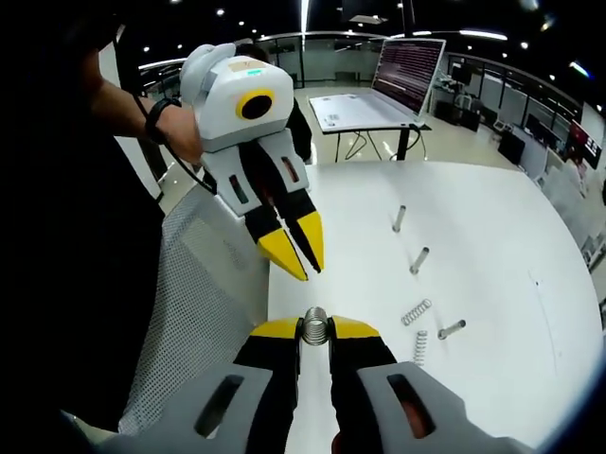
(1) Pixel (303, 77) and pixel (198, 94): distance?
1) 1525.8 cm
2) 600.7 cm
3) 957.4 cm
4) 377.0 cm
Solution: 2
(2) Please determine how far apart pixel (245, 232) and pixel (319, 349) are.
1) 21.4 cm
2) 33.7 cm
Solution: 1
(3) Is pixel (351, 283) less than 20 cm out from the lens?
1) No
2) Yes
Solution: 1
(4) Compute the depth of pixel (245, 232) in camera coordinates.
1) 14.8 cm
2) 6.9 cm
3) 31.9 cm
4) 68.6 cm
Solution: 3
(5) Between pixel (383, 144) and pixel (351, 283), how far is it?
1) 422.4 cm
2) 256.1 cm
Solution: 2
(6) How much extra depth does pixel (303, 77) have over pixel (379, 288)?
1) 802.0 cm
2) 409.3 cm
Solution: 2
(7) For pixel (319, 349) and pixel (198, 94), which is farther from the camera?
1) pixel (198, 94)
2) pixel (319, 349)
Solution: 2
